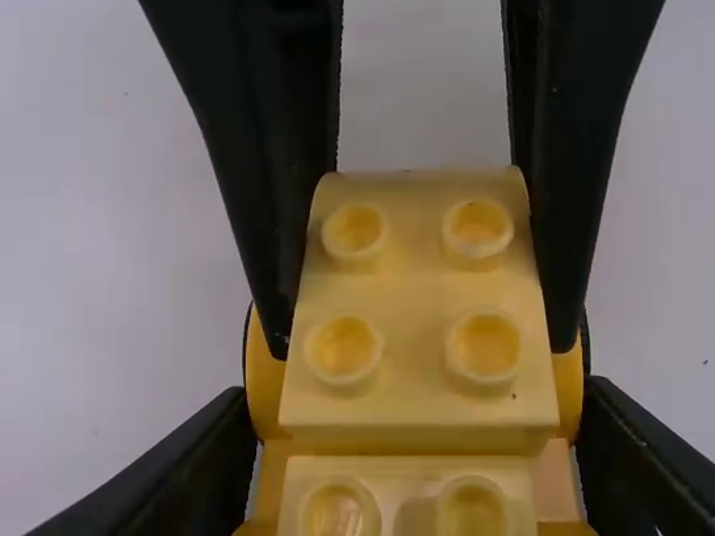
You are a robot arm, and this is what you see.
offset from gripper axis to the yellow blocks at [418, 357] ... right by 0.001 metres / up by 0.028 metres
